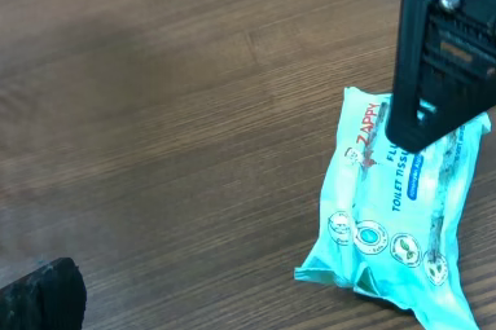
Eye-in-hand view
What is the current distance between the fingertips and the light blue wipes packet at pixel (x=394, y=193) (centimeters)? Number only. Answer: 9.9
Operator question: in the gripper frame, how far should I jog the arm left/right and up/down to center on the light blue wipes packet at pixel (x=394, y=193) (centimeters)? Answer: right 4.1, down 3.4
